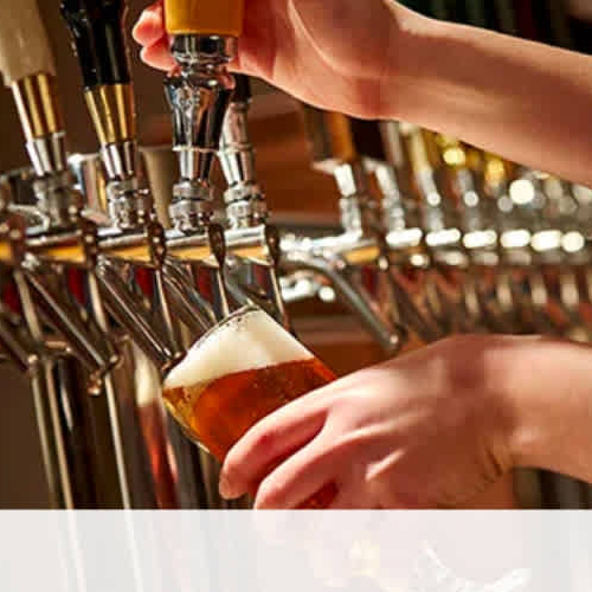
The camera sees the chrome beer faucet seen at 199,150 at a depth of 1.3 m.
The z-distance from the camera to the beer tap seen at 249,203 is 1.4 m.
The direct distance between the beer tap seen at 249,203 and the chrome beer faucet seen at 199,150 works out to 0.1 m.
